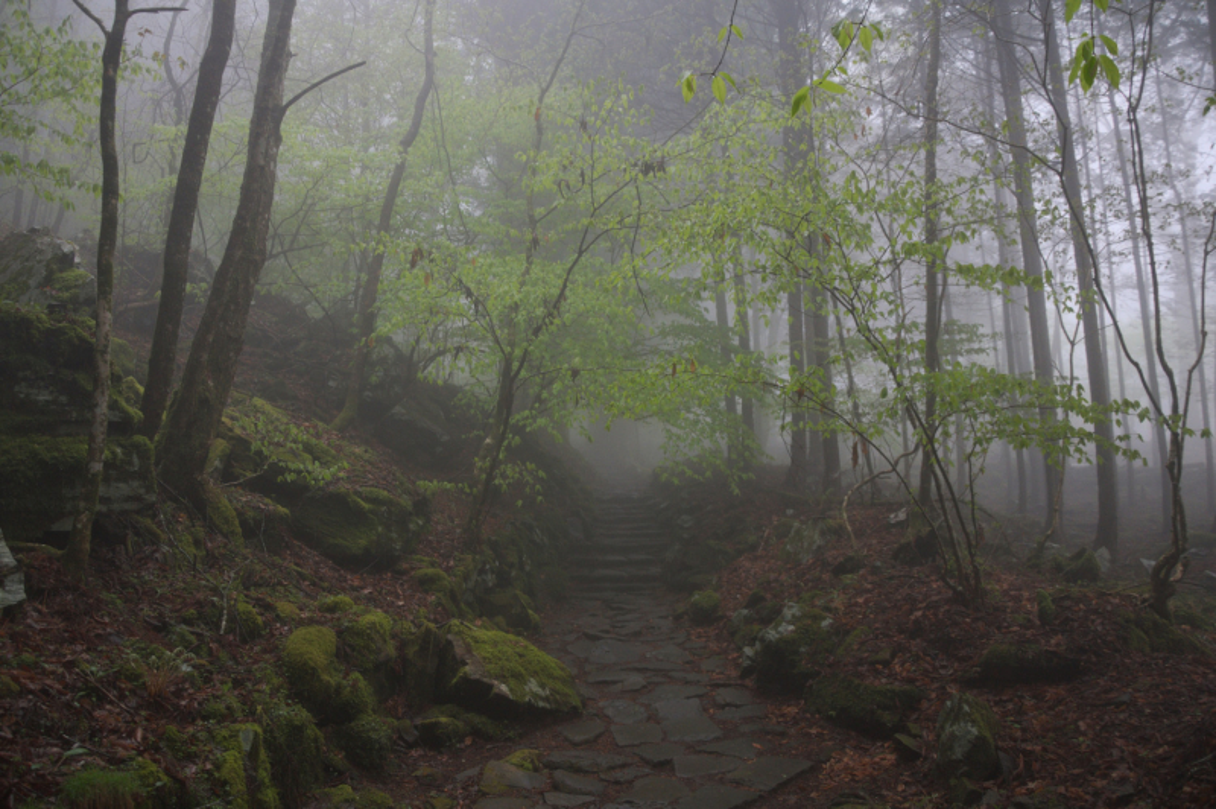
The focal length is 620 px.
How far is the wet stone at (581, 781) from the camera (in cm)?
450.8
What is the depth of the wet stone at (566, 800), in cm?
428.1
